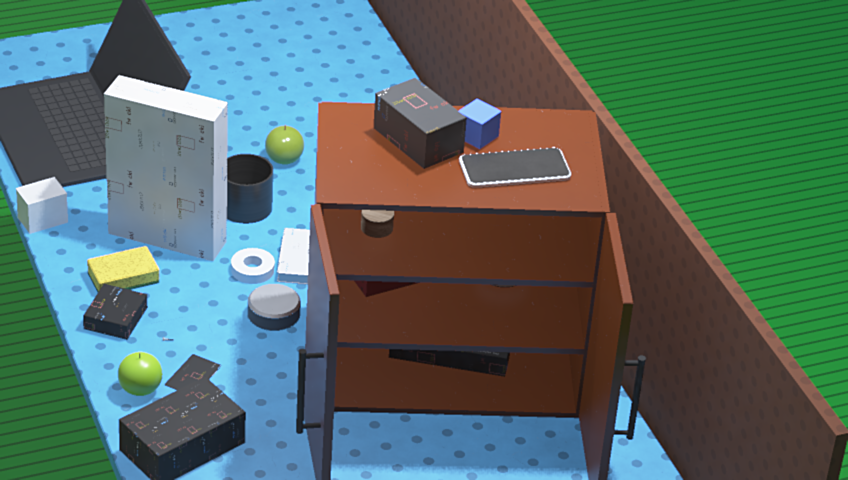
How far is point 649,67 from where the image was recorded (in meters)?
5.781

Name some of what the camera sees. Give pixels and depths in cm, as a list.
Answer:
- box [166, 167]: 379.5 cm

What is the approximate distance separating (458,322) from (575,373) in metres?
0.210

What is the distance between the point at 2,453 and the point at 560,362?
1.363 m

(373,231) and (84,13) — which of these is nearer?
(373,231)

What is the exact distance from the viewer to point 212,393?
139.00 inches

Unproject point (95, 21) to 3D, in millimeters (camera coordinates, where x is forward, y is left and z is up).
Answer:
(5796, 809, 538)

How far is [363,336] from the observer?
353.7cm

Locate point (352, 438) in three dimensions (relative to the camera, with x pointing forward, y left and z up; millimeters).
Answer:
(3565, 108, -301)

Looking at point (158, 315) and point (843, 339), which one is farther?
point (843, 339)

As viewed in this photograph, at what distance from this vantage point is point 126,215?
3885 mm

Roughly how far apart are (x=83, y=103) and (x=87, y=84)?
5.9 cm

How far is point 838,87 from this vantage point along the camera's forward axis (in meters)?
5.761

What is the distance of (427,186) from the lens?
134.15 inches

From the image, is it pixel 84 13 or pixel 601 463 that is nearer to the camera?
pixel 601 463

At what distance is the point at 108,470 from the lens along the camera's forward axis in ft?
14.946

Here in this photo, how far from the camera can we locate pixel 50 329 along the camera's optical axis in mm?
4874

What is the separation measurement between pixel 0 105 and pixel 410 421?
106.1 cm
